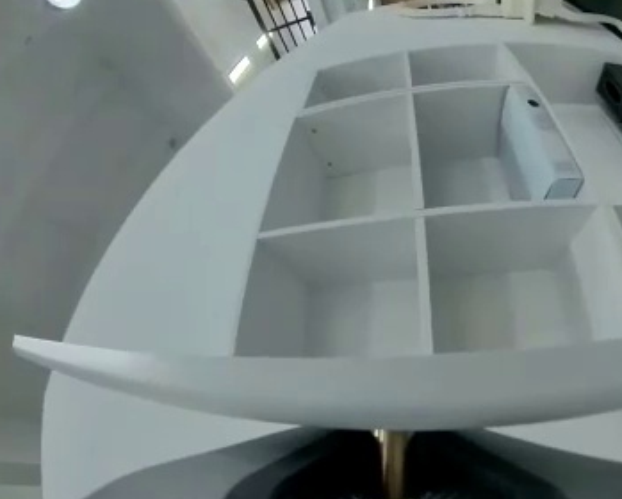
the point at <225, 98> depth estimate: 5.086 m
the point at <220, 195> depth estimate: 1.157 m
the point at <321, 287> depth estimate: 0.709 m
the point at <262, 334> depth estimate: 0.515 m
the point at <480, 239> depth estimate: 0.436 m
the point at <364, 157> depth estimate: 0.825 m
